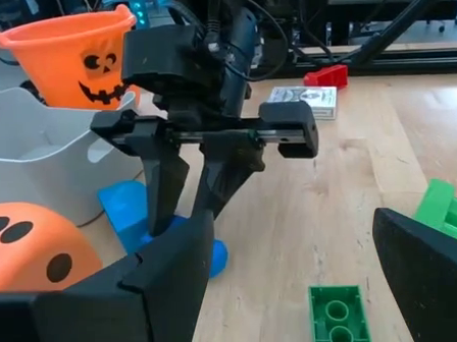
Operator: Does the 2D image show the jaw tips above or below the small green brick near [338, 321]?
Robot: Above
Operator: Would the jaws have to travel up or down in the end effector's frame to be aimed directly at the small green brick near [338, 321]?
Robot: Down
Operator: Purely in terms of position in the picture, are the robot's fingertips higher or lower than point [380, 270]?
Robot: Higher
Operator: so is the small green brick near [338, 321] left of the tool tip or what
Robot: No
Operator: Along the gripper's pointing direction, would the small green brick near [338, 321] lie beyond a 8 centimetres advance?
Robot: No
